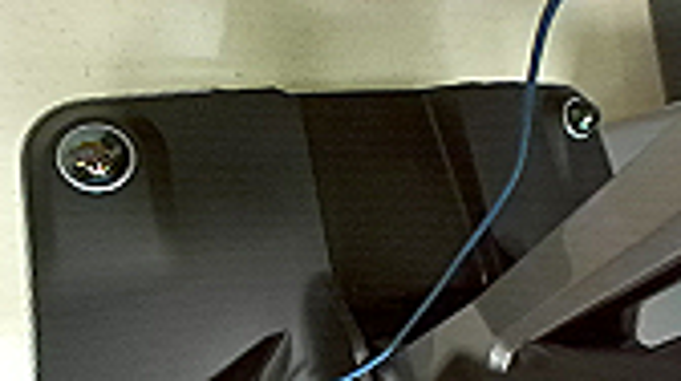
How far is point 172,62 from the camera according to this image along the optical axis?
0.592 meters

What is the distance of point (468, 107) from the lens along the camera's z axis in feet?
1.460

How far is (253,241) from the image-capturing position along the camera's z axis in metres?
0.324

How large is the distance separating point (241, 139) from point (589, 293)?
0.282 m

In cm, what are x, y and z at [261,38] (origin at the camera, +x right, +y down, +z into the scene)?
(-14.0, -27.1, 65.2)

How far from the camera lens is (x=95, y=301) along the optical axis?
11.13 inches

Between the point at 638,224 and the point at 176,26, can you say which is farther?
the point at 176,26

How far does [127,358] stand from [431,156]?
1.210 feet

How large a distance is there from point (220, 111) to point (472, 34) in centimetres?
69.4

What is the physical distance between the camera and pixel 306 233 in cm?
33.7

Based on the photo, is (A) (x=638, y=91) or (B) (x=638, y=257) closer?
(B) (x=638, y=257)

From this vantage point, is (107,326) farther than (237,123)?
No

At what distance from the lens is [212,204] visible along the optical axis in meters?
0.321

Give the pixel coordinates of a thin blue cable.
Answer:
[504, 200]

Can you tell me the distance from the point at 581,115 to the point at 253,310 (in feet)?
1.552

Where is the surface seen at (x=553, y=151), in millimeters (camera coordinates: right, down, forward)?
(275, -50, 474)

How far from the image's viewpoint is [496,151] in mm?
444

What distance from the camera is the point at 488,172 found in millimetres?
433
